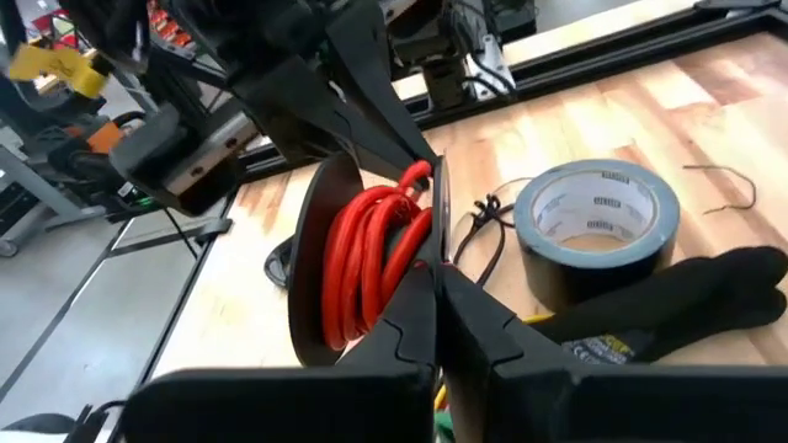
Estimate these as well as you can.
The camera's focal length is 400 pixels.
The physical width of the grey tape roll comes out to 4 inches.
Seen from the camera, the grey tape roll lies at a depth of 12 inches.
